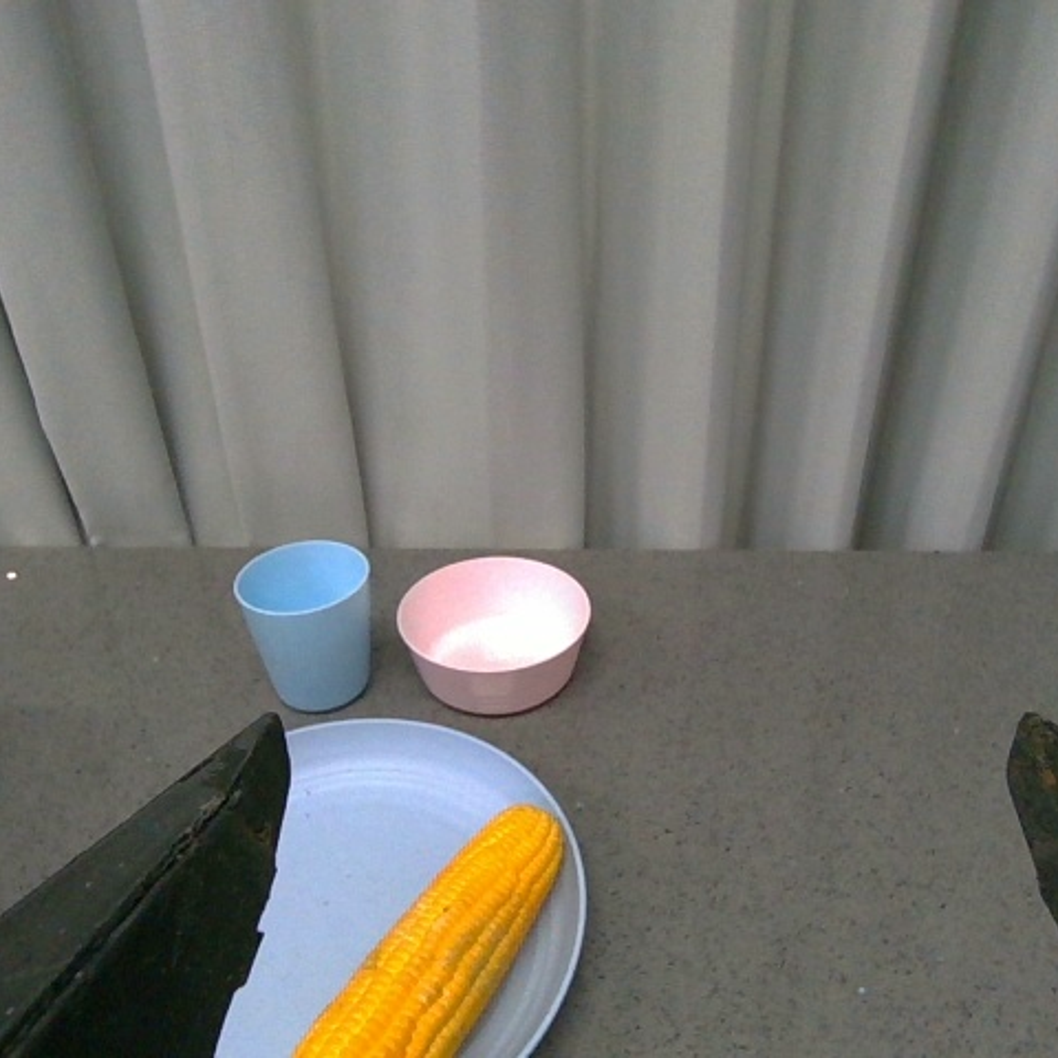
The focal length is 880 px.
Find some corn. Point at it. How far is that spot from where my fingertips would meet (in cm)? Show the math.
Where the fingertips would meet: pixel (629, 736), depth ≈ 10.0 cm
Corn: pixel (411, 1003), depth ≈ 32.2 cm
Ahead = object depth − fingertip depth = 32.2 − 10.0 = 22.2 cm
Right of the fingertips ≈ -6.3 cm
Down from the fingertips ≈ 14.9 cm
Total distance = √(ahead² + right² + down²) = √(22.2² + (-6.3)² + 14.9²) = 27.5 cm
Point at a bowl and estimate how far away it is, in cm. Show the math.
Location: (494, 627)
Edges: (402, 635), (583, 635)
Size in the image = 583 − 402 = 181 px
Physical size ≈ 11.5 cm
Distance from the camera = focal length × physical size ÷ size in the image = 880 × 11.5 ÷ 181 = 55.9 cm
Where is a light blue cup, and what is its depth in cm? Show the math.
Location: (307, 633)
Edges: (301, 543), (301, 710)
Size in the image = 710 − 543 = 167 px
Physical size ≈ 10.4 cm
Distance from the camera = focal length × physical size ÷ size in the image = 880 × 10.4 ÷ 167 = 54.8 cm
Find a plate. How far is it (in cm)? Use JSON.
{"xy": [391, 794], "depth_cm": 47.1}
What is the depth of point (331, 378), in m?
0.636
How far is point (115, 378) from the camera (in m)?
0.624
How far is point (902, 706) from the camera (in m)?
0.535
